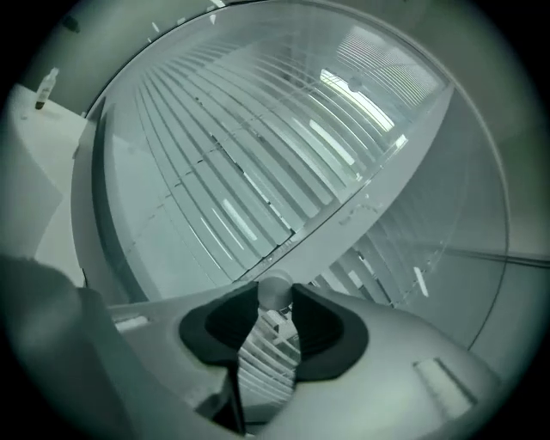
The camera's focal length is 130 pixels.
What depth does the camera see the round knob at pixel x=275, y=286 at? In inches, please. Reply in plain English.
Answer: It's 4 inches away.
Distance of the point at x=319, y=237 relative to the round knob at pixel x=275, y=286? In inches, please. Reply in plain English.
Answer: It's about 2 inches.
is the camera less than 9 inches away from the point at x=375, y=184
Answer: Yes
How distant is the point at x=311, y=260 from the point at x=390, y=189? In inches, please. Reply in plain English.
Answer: About 4 inches, straight-line.
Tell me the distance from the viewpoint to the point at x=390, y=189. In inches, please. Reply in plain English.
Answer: It's roughly 4 inches from the lens.
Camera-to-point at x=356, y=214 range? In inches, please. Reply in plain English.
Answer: About 4 inches.
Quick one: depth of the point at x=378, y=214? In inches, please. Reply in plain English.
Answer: 4 inches or so.
